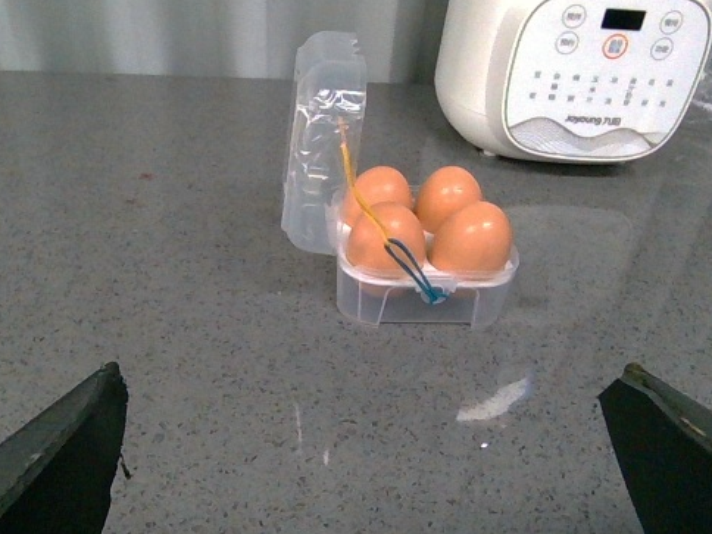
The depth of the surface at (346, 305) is 32.4cm.
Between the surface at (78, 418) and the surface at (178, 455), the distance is 17.4cm.
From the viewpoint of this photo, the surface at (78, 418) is 8.0cm away.
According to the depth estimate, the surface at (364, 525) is 22.4cm from the camera.
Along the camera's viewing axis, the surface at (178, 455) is 24.1cm out.
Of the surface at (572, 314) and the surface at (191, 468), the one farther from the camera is the surface at (572, 314).
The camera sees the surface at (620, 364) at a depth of 32.0cm.
